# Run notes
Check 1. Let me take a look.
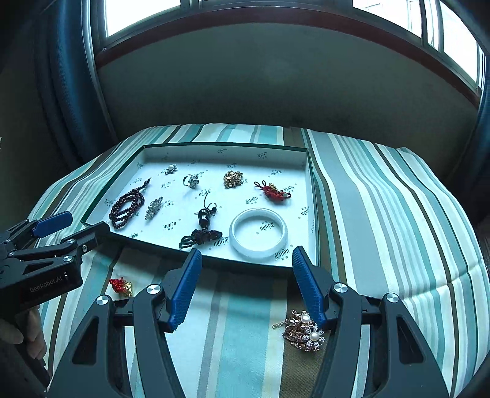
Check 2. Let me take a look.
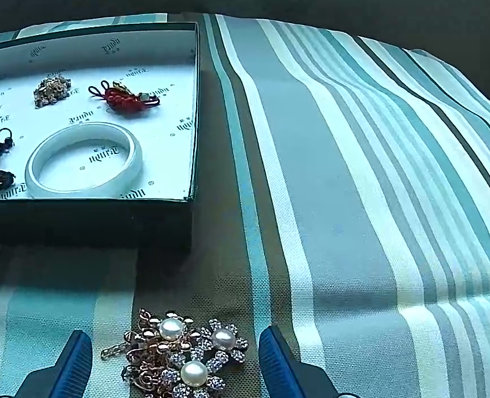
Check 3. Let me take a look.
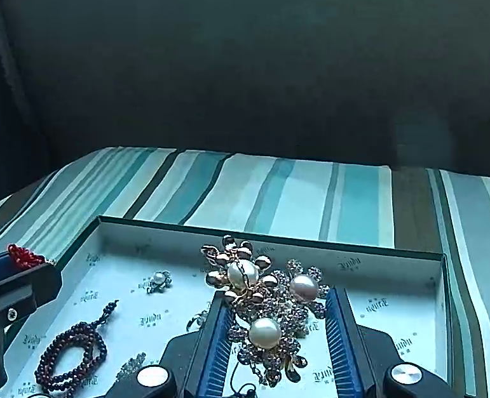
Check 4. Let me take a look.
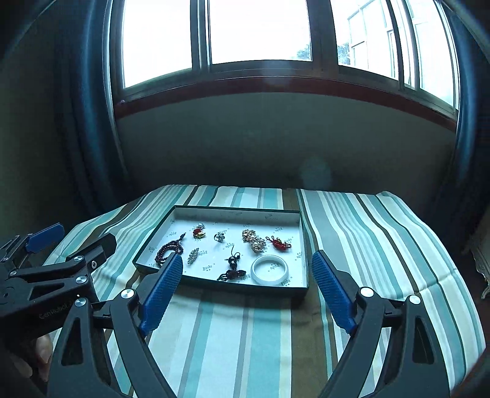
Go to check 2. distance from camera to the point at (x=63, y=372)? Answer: Roughly 2.9 inches.
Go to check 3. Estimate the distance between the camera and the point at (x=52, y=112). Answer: Maybe 34.2 inches.
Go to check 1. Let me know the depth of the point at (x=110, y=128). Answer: Looks like 27.3 inches.
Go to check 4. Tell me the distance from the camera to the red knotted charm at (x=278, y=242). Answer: Its depth is about 14.7 inches.
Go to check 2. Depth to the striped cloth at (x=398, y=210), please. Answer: Estimated at 7.6 inches.
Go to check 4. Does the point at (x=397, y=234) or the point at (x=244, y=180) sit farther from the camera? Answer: The point at (x=244, y=180), I'd say.
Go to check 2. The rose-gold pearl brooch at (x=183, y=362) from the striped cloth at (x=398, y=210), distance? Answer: 5.9 inches
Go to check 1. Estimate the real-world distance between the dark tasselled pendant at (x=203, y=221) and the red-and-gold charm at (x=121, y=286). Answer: That's roughly 5.2 inches.
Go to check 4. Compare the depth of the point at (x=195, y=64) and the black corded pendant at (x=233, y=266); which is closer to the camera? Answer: The black corded pendant at (x=233, y=266) is in front.
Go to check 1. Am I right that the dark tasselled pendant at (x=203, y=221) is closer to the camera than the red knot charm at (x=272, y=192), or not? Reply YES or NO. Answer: YES.
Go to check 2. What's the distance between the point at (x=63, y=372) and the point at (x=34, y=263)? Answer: The distance is about 3.3 inches.
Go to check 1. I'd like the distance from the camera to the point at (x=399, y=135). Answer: The camera is 22.6 inches from the point at (x=399, y=135).
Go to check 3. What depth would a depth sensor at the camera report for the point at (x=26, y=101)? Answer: It's roughly 32.6 inches from the lens.
